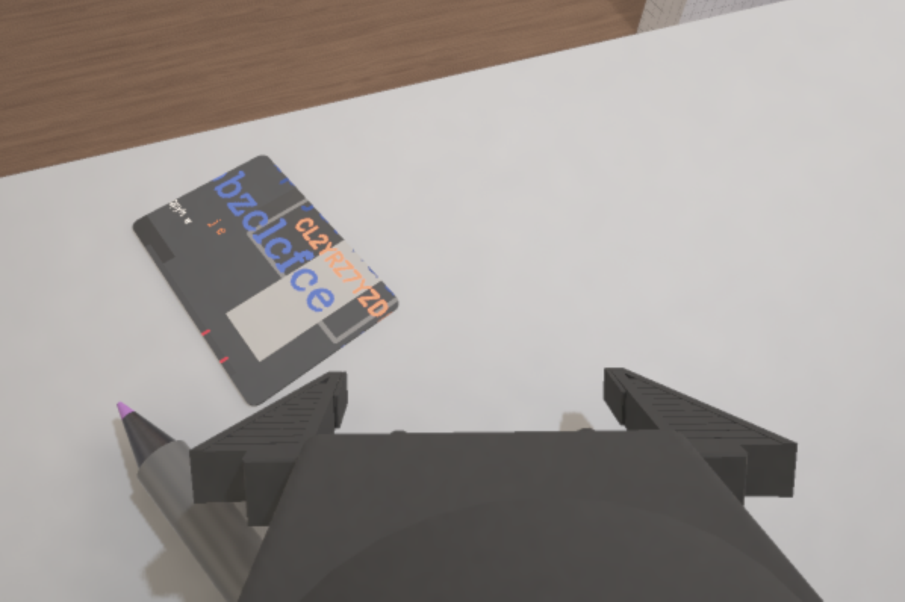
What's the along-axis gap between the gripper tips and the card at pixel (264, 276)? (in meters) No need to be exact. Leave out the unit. 0.04
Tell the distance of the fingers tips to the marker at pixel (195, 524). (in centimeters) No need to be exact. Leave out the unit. 7
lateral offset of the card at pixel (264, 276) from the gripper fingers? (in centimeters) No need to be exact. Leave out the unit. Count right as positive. -7
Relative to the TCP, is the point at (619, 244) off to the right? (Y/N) Y
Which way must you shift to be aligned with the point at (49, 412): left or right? left
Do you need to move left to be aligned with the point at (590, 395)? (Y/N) N
